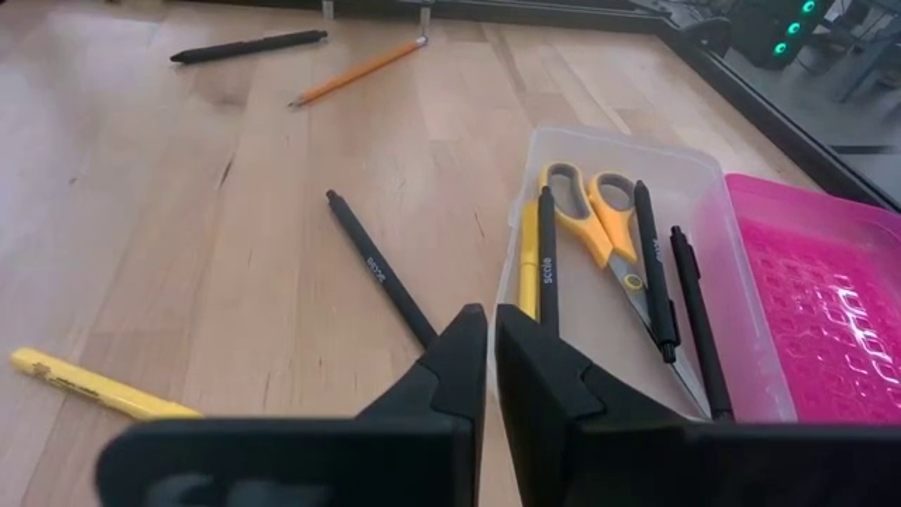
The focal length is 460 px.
Question: Where does the black pen located at (683, 252) sit laterally compared with the fingertips in millimetres?
Answer: Close to 137mm right.

Question: Where does the scissors located at (596, 206) sit laterally compared with the fingertips in millimetres?
Answer: Close to 88mm right.

Question: Where does the orange pencil located at (411, 47) sit laterally compared with the fingertips in millimetres?
Answer: Close to 51mm left.

